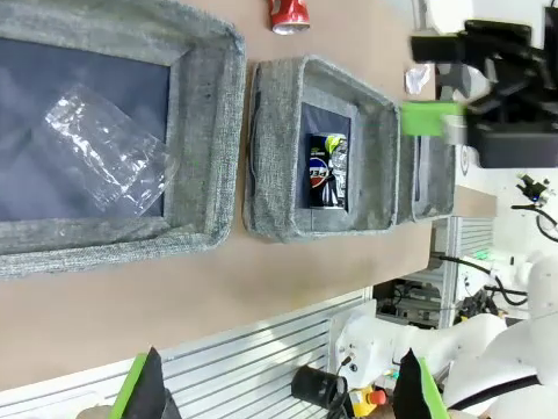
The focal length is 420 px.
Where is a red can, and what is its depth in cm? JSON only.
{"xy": [289, 11], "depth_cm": 48.4}
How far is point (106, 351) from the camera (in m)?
0.404
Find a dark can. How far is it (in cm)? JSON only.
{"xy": [330, 149], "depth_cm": 57.9}
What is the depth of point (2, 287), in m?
0.316
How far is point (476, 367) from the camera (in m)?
0.760
